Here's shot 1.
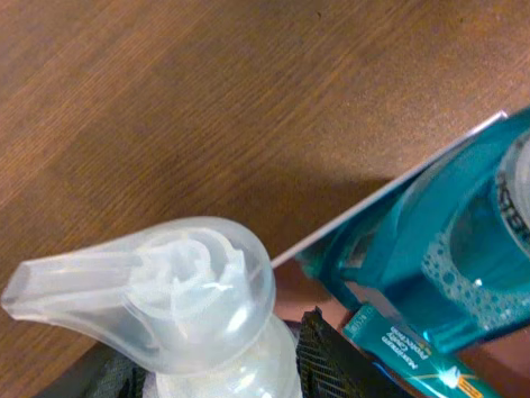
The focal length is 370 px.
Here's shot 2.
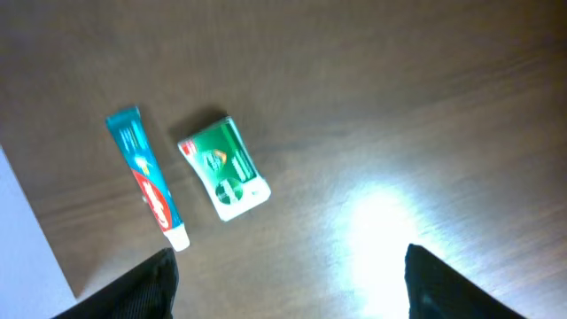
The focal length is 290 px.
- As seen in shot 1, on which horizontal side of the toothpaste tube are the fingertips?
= left
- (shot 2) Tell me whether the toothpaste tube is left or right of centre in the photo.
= left
